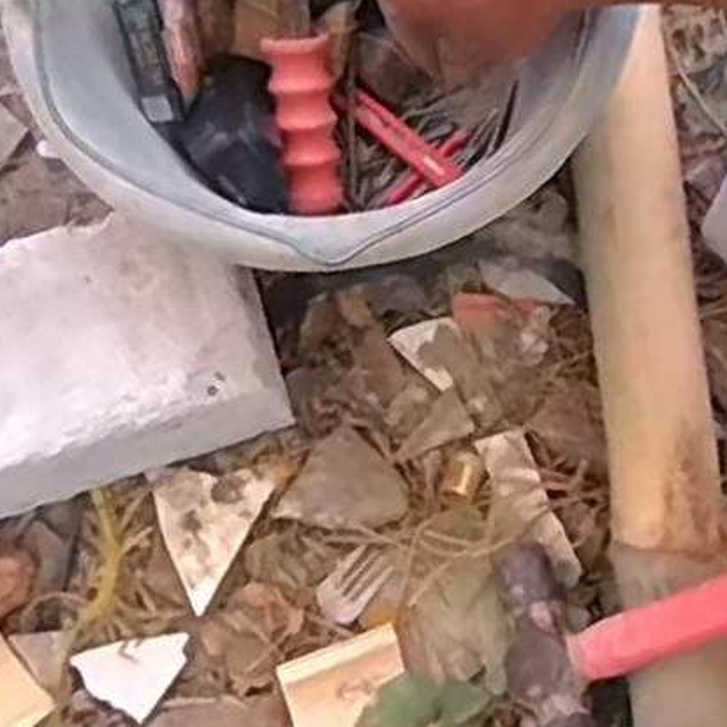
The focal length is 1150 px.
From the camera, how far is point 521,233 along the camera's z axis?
0.59 m

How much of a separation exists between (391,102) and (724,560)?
0.28 metres

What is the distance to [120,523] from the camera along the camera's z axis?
1.959 ft

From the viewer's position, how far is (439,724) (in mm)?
551

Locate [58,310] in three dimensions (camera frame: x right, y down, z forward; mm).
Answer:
(-131, -24, 511)

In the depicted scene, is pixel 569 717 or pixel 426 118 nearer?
pixel 569 717

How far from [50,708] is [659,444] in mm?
312

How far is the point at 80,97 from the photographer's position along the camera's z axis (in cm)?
46.2

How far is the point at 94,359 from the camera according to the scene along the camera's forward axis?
0.51 meters

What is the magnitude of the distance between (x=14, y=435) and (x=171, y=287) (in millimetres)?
89

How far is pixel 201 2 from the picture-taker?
53.9cm

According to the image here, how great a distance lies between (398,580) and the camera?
584 millimetres

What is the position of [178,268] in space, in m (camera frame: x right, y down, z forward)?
(-0.081, -0.043, 0.515)

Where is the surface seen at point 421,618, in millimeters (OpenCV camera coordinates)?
(29, 124, 578)

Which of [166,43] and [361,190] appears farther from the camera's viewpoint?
[361,190]

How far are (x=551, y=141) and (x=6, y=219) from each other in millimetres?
323

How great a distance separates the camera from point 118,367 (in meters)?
0.51

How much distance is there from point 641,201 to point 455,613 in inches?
8.70

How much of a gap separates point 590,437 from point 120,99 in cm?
28.0

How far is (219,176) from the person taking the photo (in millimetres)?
517
